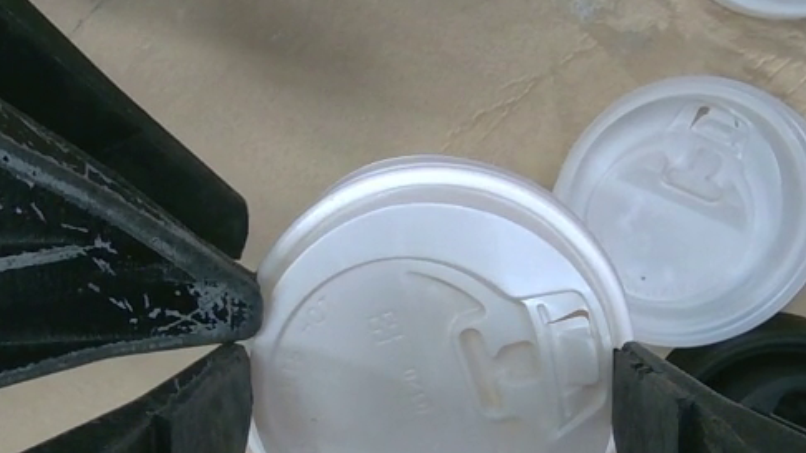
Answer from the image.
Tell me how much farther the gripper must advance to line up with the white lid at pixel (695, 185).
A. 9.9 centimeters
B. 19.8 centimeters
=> A.
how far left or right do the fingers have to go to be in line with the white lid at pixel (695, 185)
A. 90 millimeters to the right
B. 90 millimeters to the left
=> A.
